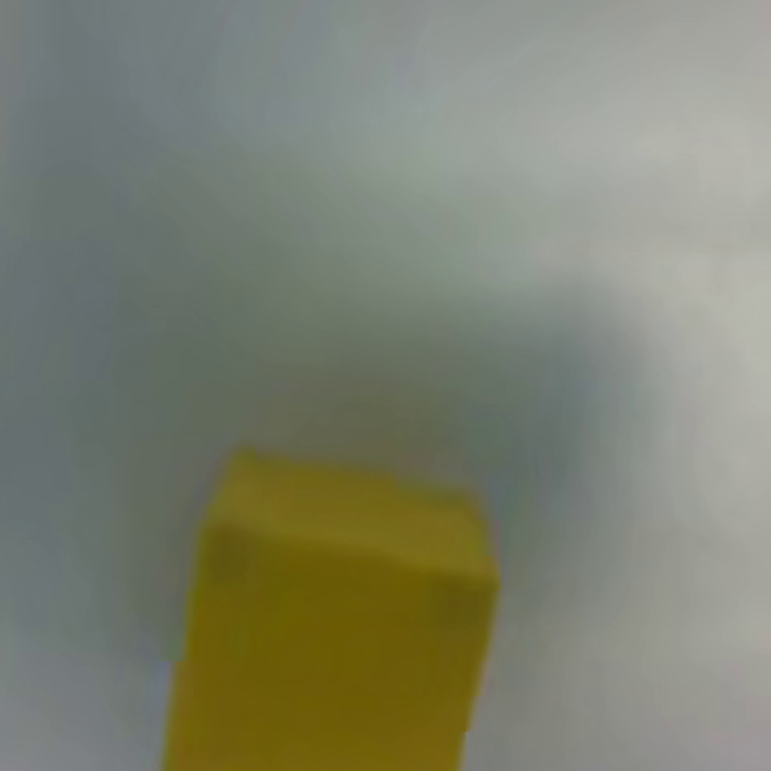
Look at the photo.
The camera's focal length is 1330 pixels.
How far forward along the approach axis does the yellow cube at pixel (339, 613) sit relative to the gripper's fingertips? 5.1 cm
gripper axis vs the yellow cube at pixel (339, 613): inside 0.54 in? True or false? False
